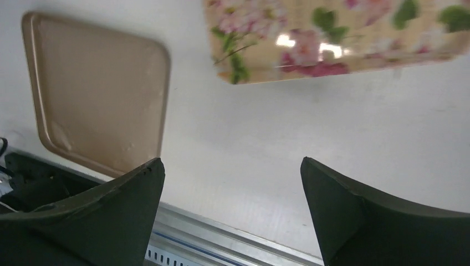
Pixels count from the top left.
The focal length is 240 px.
Query: Assuming x increases rightward, does the tan-brown lid have a larger x-coordinate than the image's centre pixel?
Result: no
Query: In standard image coordinates, is the x value of the tan-brown lid greater than half the image width?
Result: no
